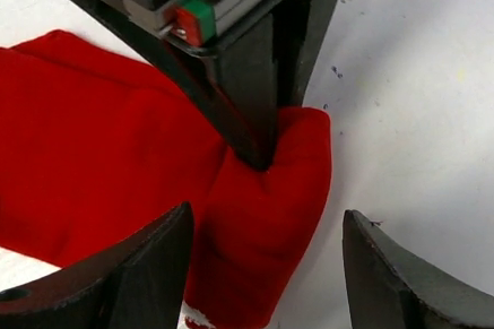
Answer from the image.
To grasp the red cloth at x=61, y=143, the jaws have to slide left.
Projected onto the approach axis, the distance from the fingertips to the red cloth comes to forty-two millimetres.
